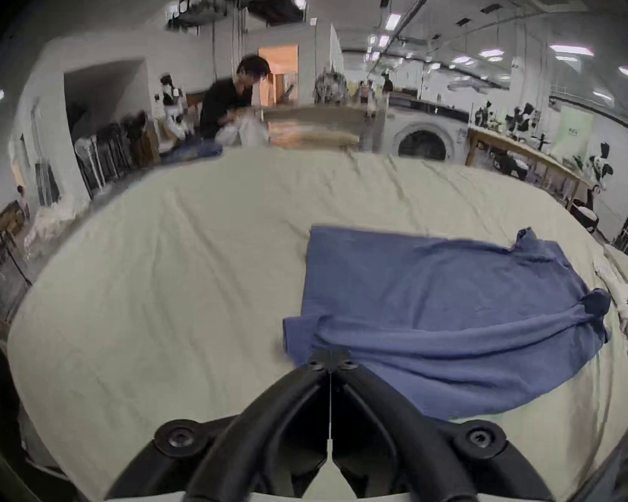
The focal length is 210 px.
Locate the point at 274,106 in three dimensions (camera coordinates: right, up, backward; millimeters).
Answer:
(-291, 1010, -1281)

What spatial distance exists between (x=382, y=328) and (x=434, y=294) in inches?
4.05

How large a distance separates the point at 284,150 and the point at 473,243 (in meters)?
0.75

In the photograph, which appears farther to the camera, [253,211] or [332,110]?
[332,110]

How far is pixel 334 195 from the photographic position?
0.48m

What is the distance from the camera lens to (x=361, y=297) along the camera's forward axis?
10.58 inches

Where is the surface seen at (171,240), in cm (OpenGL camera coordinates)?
(-27.2, 2.0, -35.3)

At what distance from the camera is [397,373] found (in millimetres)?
173

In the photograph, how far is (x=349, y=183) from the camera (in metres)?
0.55

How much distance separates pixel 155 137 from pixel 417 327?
5.22 meters

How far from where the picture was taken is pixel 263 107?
50.78 inches

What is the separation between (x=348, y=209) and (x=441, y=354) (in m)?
0.33

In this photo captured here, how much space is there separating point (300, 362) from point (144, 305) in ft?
0.79

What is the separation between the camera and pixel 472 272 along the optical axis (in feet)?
0.97

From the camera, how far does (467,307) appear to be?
0.818ft

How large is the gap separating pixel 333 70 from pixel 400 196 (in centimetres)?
138.1

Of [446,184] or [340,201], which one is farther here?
[446,184]

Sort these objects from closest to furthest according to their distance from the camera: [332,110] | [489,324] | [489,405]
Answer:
[489,405], [489,324], [332,110]

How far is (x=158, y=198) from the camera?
1.620 ft

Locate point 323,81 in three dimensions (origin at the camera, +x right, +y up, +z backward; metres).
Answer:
(0.052, 1.227, -1.244)

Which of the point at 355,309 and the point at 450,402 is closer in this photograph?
the point at 450,402

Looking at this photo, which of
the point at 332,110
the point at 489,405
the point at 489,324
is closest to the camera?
the point at 489,405

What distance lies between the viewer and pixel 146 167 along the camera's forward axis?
3047 mm
